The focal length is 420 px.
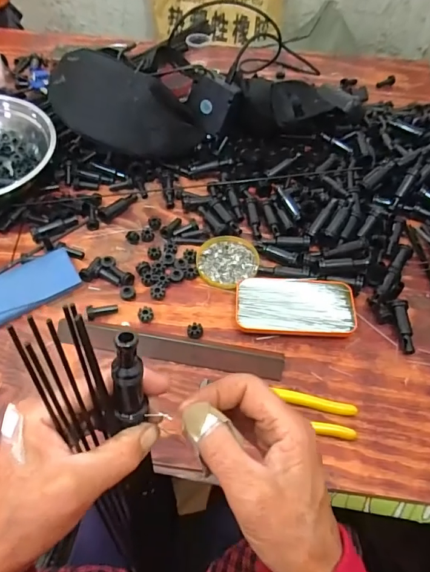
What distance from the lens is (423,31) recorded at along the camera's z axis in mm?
1602

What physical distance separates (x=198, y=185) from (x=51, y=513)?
0.533 metres

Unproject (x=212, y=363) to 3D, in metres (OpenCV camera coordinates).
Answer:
(-0.002, 0.090, 0.485)

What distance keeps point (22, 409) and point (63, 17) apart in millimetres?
1991

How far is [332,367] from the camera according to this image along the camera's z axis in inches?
19.18

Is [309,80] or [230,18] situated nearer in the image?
[309,80]

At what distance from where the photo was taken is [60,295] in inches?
21.20

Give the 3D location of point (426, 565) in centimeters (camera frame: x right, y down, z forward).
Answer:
(47.1, 62.3, 93.1)

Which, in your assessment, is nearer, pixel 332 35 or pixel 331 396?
pixel 331 396

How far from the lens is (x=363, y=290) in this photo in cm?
55.4

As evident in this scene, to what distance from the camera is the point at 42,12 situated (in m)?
1.742

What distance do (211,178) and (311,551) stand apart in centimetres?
56.6

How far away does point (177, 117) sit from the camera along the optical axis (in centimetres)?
65.0

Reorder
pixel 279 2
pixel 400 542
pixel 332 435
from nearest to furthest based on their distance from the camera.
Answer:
pixel 332 435, pixel 400 542, pixel 279 2

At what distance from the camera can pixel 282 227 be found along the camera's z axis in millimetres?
599

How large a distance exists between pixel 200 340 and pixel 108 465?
0.903 feet

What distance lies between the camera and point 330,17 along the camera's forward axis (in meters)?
1.531

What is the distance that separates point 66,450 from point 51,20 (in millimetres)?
2033

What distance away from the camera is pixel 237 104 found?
0.668 metres

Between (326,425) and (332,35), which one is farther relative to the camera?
(332,35)

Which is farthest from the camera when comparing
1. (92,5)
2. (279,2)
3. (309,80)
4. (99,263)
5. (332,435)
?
(92,5)

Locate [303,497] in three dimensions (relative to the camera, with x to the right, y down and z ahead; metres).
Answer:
(0.049, 0.117, 0.230)

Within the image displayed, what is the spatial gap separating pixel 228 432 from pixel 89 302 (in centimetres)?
33.8
